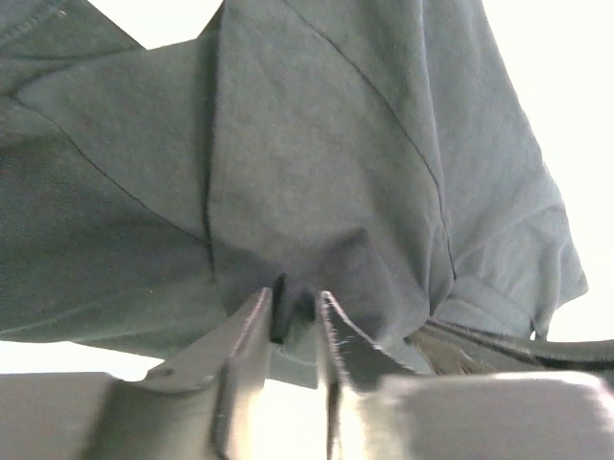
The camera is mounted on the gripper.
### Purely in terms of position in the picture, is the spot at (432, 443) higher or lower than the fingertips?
lower

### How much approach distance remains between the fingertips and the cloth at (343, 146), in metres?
0.073 m

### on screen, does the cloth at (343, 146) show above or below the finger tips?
above

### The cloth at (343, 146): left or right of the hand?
right

